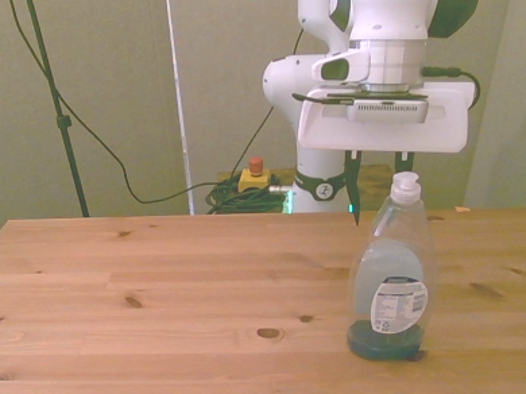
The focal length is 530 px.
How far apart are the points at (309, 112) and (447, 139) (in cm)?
16.4
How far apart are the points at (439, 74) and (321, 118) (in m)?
0.140
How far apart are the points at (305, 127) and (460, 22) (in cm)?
23.1
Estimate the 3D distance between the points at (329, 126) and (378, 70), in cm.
8.5
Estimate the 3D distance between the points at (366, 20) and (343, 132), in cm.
12.5
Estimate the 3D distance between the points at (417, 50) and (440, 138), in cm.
10.5
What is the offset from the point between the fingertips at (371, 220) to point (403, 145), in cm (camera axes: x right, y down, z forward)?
2.3, -8.6, -6.2
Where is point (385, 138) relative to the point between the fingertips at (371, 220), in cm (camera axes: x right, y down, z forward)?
0.1, -9.4, -6.2
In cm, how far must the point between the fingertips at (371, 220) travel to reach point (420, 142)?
11.8
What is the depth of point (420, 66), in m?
0.586
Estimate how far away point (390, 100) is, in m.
0.602
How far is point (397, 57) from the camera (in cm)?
57.1
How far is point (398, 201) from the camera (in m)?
0.665
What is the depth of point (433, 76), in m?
0.607
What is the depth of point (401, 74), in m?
0.579
